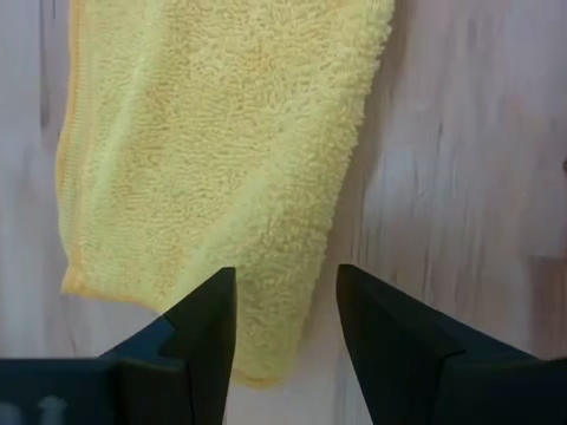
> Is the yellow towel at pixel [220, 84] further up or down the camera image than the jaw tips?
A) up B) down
A
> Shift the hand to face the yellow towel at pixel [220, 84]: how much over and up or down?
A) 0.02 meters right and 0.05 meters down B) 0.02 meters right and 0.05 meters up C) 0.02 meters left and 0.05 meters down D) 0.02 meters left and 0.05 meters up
D
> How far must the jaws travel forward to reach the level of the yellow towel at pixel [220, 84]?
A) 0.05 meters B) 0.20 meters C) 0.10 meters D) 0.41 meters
A
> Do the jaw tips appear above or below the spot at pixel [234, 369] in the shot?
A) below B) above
B
